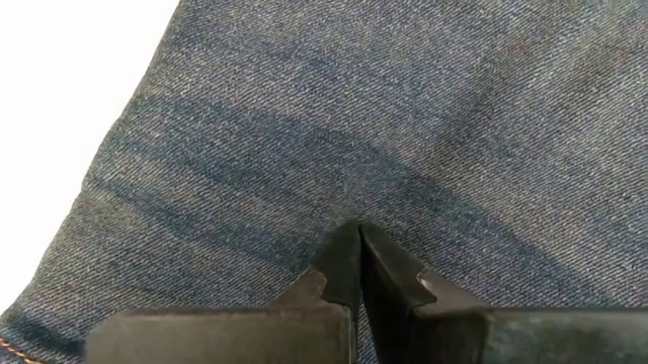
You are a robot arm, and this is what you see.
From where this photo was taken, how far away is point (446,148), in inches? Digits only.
4.6
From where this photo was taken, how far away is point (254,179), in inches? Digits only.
4.5
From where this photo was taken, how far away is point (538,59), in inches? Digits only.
4.6
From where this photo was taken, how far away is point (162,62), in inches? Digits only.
4.5
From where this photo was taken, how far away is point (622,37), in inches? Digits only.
4.8
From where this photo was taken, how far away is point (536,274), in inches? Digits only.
4.5
